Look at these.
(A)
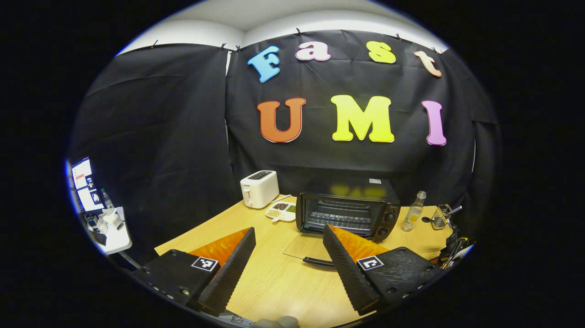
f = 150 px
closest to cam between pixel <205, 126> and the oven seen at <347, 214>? The oven seen at <347, 214> is nearer the lens.
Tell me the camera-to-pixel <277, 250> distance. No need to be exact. Maybe 0.41 m.
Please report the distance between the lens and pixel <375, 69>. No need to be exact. It's roughly 0.56 m from the lens.
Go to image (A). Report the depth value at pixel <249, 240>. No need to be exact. Roughly 0.12 m from the viewpoint.
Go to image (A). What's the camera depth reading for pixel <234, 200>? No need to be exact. The depth is 0.96 m.
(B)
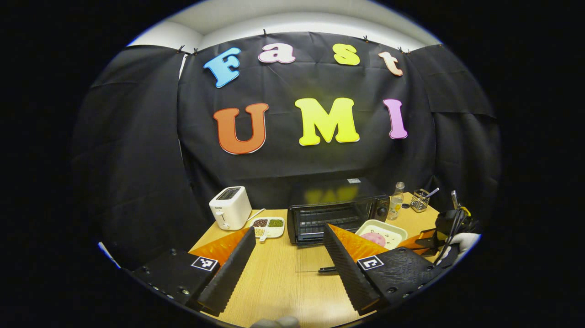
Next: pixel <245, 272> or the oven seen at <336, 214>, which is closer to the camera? Pixel <245, 272> is in front.
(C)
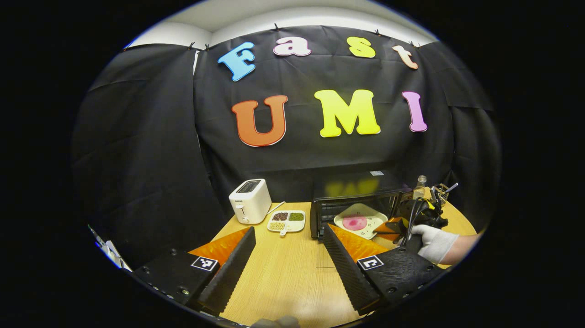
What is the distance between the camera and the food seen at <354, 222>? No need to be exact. About 0.42 m from the camera.
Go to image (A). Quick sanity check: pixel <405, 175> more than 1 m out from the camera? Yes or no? No.
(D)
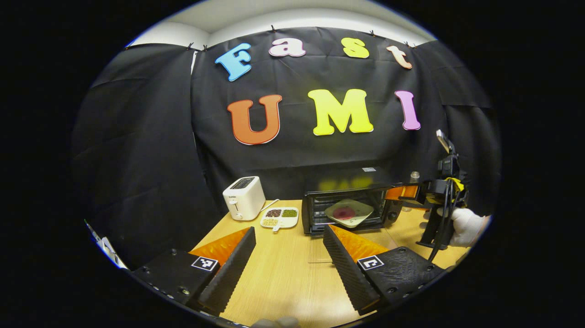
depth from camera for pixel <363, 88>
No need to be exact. Estimated at 0.65 m.
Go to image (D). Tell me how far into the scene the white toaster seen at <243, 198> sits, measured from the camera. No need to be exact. About 0.52 m from the camera.
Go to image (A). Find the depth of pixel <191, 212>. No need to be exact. It's about 0.70 m away.
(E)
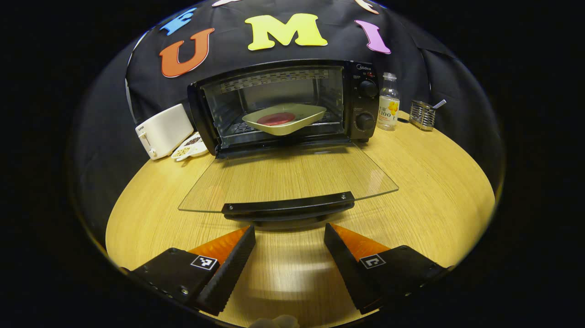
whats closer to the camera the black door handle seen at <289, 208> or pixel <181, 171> That would be the black door handle seen at <289, 208>.
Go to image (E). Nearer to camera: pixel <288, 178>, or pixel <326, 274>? Pixel <326, 274> is closer to the camera.
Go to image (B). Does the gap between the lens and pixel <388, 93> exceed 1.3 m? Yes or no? No.
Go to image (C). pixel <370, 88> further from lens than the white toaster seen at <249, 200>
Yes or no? Yes.
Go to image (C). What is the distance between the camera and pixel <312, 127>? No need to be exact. About 0.70 m from the camera.
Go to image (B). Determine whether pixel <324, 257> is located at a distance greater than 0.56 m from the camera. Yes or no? No.
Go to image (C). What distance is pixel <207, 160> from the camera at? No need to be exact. It's about 0.74 m away.
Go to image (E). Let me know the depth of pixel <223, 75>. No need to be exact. Roughly 0.17 m.
